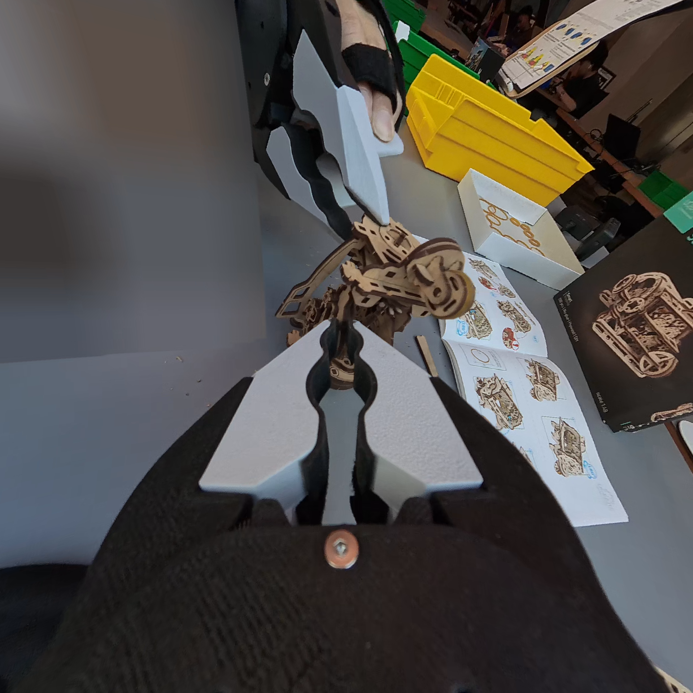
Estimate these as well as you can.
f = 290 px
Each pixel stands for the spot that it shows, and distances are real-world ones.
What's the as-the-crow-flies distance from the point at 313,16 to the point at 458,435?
Around 19.5 centimeters
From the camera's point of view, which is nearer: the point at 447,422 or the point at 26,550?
The point at 447,422
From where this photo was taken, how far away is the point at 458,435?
Around 7.5 centimeters
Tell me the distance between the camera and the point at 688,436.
Around 33.3 centimeters
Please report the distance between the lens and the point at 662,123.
Around 406.7 centimeters
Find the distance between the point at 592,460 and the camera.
Around 25.5 centimeters
